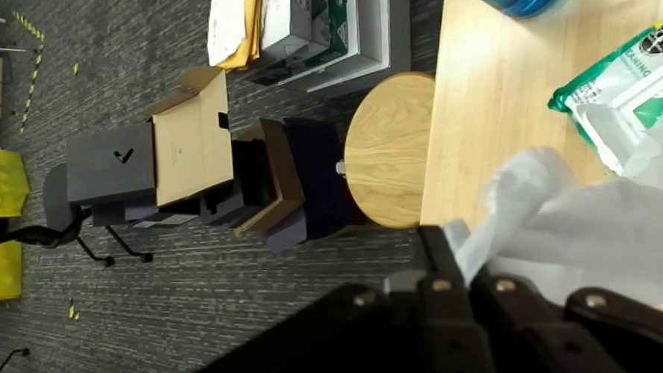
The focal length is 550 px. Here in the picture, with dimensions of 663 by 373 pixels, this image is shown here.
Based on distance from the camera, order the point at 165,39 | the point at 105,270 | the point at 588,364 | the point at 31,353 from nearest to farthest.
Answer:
the point at 588,364 < the point at 165,39 < the point at 105,270 < the point at 31,353

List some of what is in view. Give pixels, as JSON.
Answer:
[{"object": "blurred wipe", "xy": [622, 238]}]

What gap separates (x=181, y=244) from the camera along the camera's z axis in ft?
10.99

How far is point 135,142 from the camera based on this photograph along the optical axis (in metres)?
2.05

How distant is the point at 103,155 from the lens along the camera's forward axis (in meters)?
2.07

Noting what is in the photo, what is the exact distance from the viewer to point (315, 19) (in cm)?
189.6

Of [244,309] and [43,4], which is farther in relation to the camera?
[43,4]

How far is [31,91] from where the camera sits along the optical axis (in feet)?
18.18

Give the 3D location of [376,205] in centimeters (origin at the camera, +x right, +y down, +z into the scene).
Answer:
(10.1, 4.2, 123.1)

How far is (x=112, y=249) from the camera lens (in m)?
4.06

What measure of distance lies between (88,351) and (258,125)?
3137mm

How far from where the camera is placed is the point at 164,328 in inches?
135.73

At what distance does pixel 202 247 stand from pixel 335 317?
3.16 metres

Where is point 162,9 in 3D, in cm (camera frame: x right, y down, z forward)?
(-109.1, -114.5, 363.7)

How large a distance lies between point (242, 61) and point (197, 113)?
239 millimetres

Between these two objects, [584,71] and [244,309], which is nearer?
[584,71]

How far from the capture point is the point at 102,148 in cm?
208.8

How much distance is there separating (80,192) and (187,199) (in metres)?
0.46
